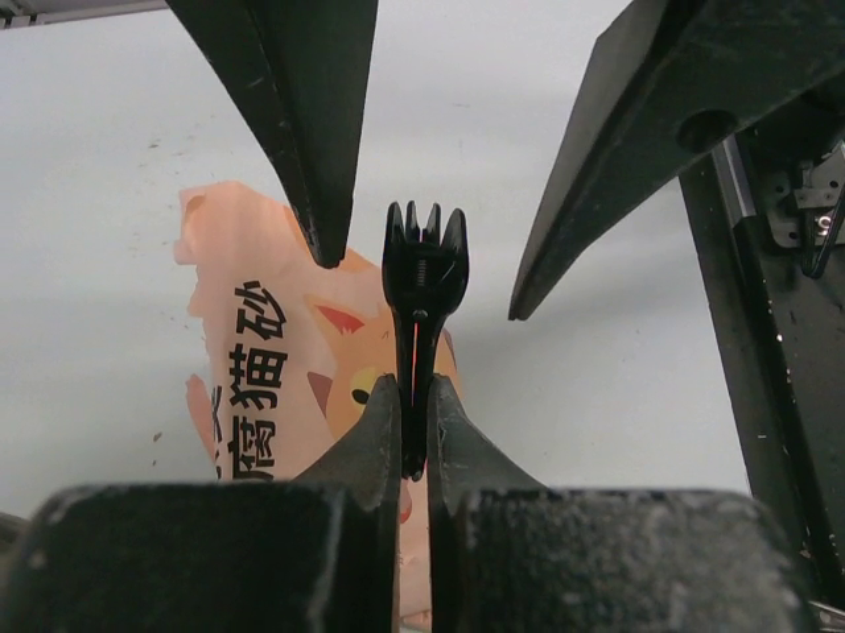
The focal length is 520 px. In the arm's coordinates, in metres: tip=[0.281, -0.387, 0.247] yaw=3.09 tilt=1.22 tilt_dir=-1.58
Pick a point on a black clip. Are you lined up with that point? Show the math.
Black clip: at (423, 264)
Where the gripper would land if lowered straight down: (420, 381)
Gap right in the image ≈ 0.004 m
Gap up in the image ≈ 0.027 m
Image right, in the arm's axes = (cos(yaw), sin(yaw)) = (cos(3.09), sin(3.09)) = (-0.999, 0.052)
Image up, in the arm's axes = (-sin(yaw), cos(yaw)) = (-0.052, -0.999)
Move = gap right · image right + gap up · image up = 0.004 · (-0.999, 0.052) + 0.027 · (-0.052, -0.999) = (-0.005, -0.027) m
New position = tip + move = (0.281, -0.387) + (-0.005, -0.027) = (0.276, -0.414) m
Distance to move = √((-0.005)² + (-0.027)²) = 0.027 m
Lined up (within 0.02 m)? 0.027 ≥ 0.02, so no
